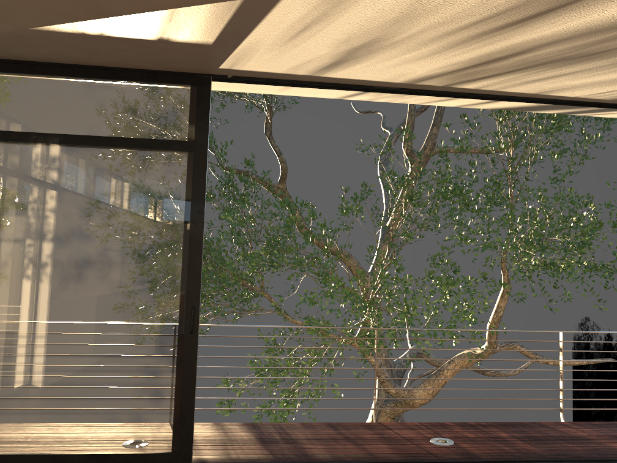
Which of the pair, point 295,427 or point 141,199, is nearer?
point 141,199

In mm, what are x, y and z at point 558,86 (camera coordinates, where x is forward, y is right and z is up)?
(3197, 1530, 890)

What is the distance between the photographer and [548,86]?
10.6 feet

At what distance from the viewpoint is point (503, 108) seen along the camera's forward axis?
4290 millimetres

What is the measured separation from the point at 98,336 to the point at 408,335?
11.9 meters

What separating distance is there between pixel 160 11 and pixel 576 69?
81.7 inches

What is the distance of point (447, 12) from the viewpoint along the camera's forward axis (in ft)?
6.54

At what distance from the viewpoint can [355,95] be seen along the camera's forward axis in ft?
13.5

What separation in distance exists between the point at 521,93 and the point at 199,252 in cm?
236

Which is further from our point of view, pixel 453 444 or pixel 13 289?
pixel 453 444

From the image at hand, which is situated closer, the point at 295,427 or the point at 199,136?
the point at 199,136

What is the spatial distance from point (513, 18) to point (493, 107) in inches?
94.6

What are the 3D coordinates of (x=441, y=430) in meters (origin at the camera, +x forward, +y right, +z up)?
(4.23, 1.05, -1.57)

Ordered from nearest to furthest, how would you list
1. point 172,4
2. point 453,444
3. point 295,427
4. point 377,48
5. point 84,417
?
point 172,4
point 377,48
point 84,417
point 453,444
point 295,427

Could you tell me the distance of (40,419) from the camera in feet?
11.1

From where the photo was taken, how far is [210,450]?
3.75 meters

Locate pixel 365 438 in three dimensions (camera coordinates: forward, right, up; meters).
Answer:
(4.02, 0.43, -1.54)

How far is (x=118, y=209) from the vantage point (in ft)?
11.4

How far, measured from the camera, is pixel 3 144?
11.4 ft

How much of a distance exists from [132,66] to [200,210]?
0.99m

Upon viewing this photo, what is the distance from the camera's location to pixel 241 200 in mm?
9524

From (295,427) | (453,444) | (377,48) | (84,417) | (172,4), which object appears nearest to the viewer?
(172,4)

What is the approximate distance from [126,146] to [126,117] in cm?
19
